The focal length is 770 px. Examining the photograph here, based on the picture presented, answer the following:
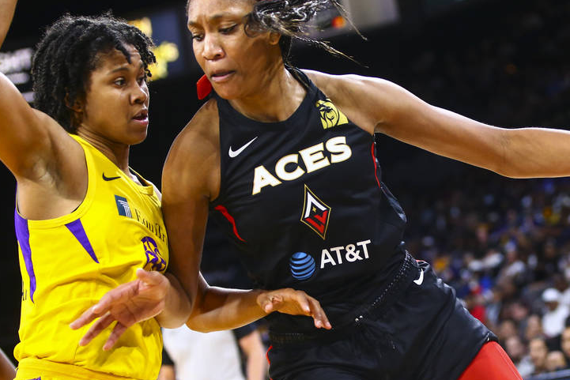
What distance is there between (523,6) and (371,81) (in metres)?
15.4

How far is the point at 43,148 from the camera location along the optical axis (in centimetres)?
220

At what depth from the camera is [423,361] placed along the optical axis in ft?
8.32

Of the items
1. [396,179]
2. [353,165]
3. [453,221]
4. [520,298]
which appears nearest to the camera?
[353,165]

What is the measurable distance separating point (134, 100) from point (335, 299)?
92cm

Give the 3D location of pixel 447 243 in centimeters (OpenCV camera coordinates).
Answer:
(280, 93, 1320)

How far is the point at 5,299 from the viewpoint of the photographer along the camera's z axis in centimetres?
1536

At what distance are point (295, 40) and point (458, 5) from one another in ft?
39.4

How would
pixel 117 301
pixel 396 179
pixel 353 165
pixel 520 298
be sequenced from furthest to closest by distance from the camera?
pixel 396 179 → pixel 520 298 → pixel 353 165 → pixel 117 301

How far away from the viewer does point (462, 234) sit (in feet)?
42.6

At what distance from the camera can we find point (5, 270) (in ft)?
51.2

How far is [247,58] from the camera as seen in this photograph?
2490 millimetres

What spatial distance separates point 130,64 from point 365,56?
14893mm

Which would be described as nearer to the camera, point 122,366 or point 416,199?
point 122,366

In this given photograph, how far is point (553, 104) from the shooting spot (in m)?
14.2

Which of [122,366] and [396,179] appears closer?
[122,366]

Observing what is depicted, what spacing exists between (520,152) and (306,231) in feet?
2.84

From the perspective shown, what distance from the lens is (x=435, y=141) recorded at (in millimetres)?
2735

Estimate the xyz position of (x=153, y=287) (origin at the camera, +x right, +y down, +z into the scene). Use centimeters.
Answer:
(-36, 27, 216)

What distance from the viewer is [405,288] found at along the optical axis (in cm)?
259

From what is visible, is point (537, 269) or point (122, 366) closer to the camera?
point (122, 366)

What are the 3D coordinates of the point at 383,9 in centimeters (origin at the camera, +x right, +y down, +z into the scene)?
(189, -349, 1475)

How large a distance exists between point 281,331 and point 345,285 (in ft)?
0.88
